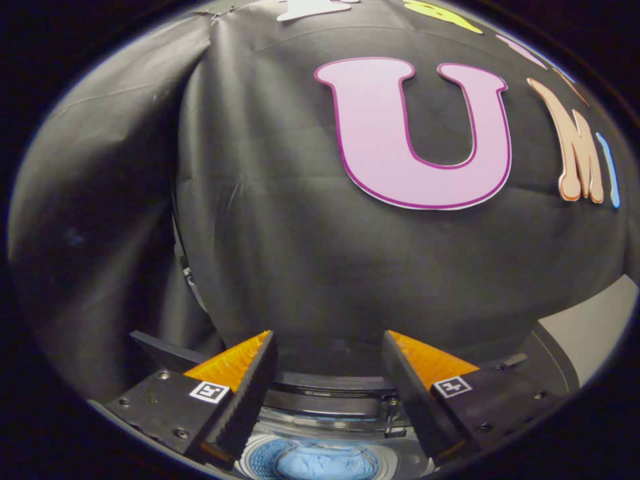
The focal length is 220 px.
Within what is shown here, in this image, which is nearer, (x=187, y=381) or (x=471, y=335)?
(x=187, y=381)

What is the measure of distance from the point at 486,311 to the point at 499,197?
0.701 ft

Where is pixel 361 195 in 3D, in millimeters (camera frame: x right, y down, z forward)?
(53, -69, 280)

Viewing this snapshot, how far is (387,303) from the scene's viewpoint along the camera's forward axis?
1.008 feet

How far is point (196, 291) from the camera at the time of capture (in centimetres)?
35.5

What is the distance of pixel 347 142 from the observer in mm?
260

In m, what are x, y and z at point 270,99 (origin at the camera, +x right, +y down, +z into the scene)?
(-0.078, -0.242, 0.255)

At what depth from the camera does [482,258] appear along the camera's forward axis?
10.10 inches

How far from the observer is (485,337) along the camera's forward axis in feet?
0.89

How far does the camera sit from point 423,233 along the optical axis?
273 mm

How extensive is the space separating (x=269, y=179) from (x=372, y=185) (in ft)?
0.47

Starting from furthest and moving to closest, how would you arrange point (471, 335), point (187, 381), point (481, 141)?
point (471, 335), point (481, 141), point (187, 381)

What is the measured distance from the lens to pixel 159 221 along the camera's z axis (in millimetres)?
305

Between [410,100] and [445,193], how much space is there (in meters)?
0.16

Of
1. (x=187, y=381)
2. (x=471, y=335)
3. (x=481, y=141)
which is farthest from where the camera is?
(x=471, y=335)

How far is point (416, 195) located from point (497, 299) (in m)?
0.24

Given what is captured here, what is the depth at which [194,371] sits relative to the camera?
7.8cm

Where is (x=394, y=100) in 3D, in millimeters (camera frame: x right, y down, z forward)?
(93, -214, 220)

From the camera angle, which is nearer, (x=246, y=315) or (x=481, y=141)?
(x=481, y=141)

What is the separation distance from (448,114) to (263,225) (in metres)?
0.32

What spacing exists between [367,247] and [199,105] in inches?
15.13

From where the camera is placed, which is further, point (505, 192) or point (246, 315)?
point (246, 315)

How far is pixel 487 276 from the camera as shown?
0.850 feet
